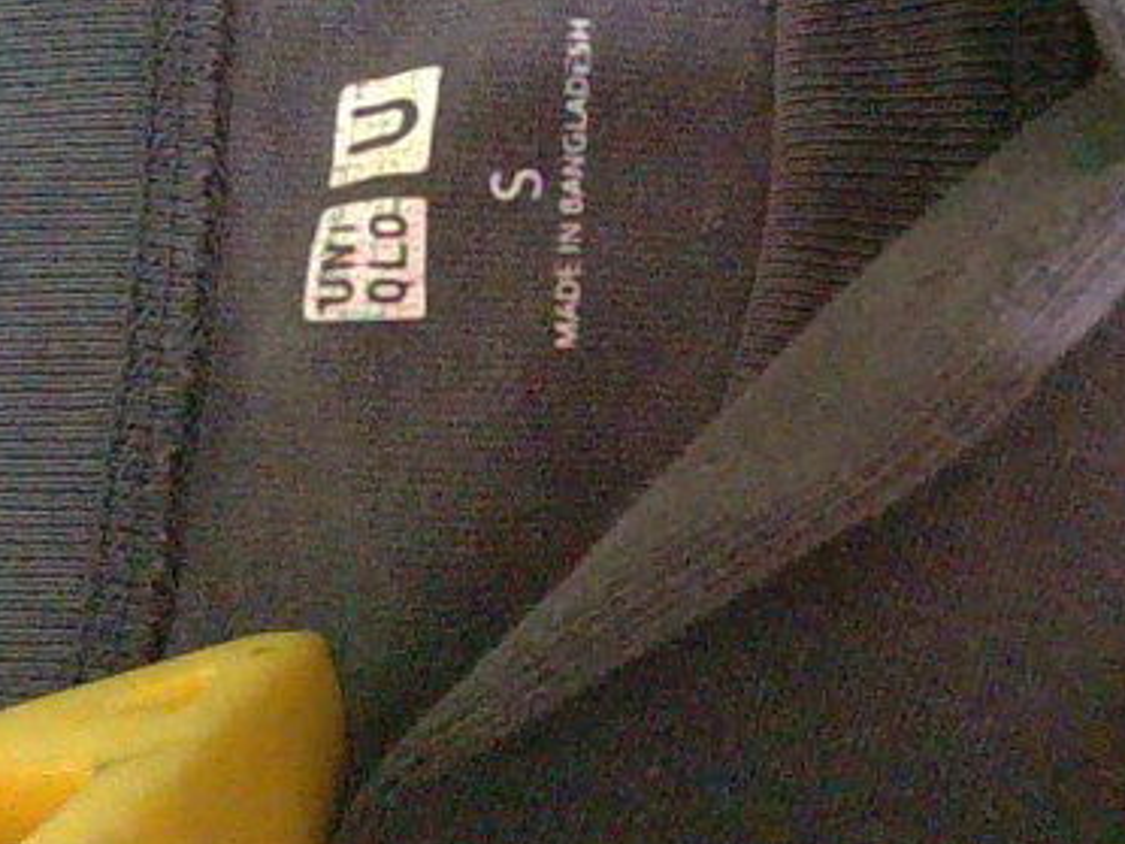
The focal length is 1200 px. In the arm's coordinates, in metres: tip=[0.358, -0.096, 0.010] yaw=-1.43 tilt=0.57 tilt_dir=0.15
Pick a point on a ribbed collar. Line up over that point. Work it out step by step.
Ribbed collar: pixel (957, 285)
Going straight down, the gripper lands at: (756, 697)
Offset right in the picture ≈ 0.015 m
Offset up in the picture ≈ 0.032 m
Picture right, in the arm's axes = (cos(yaw), sin(yaw)) = (cos(-1.43), sin(-1.43)) = (0.140, -0.990)
Picture up, in the arm's axes = (-sin(yaw), cos(yaw)) = (0.990, 0.140)
Move = offset right * picture right + offset up * picture up = 0.015 * (0.140, -0.990) + 0.032 * (0.990, 0.140) = (0.034, -0.010) m
New position = tip + move = (0.358, -0.096) + (0.034, -0.010) = (0.392, -0.106) m
Distance to move = sqrt(0.034^2 + (-0.010)^2) = 0.035 m
Lined up to begin with (within 0.02 m)? 0.035 >= 0.02, so no
